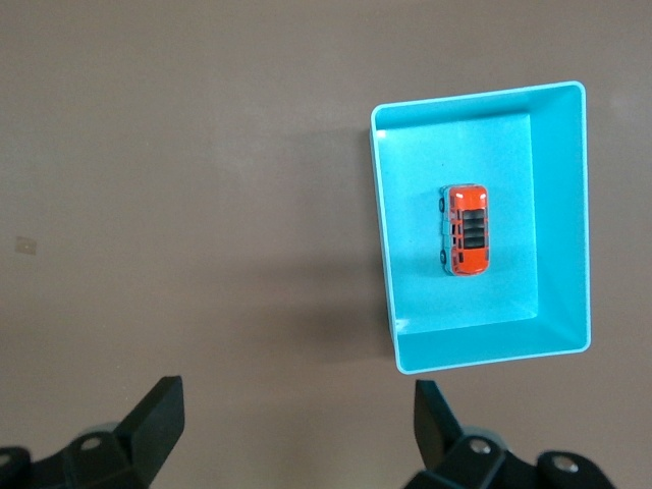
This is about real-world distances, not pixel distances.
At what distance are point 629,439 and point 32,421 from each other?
91.5cm

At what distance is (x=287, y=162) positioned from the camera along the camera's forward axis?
0.539 meters

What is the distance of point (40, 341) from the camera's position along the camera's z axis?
1.882 feet

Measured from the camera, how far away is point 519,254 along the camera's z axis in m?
0.558

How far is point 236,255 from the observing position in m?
0.558

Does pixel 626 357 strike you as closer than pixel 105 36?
No

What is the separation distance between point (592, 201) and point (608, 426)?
35.1 cm

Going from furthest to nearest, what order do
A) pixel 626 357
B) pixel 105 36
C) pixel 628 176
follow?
pixel 626 357 → pixel 628 176 → pixel 105 36

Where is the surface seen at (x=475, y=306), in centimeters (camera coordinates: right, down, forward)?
(21.2, 8.7, 56.9)

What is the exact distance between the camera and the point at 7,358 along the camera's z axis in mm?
577

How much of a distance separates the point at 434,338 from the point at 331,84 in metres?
0.376

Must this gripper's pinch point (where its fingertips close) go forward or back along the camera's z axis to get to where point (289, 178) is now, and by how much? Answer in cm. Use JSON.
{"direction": "forward", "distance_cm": 37.9}

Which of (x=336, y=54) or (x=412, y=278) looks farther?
(x=412, y=278)

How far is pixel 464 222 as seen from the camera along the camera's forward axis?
49.9 centimetres

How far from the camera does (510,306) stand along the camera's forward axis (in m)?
0.569

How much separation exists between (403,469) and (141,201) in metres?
0.562

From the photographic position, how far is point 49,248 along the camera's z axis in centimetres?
55.3

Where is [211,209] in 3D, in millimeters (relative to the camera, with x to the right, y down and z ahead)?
(-163, -51, 547)

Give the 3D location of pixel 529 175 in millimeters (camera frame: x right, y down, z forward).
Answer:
(277, -97, 541)

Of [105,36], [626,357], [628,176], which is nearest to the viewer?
[105,36]

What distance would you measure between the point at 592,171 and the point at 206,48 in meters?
0.552

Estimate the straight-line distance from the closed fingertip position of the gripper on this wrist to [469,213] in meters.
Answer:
0.397

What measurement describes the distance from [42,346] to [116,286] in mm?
148

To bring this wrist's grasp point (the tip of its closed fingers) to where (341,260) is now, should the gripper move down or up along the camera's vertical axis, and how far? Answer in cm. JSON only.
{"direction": "up", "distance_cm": 4.0}

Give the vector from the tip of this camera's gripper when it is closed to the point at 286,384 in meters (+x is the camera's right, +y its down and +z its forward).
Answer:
(-0.051, 0.147, 0.424)

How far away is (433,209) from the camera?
1.803ft
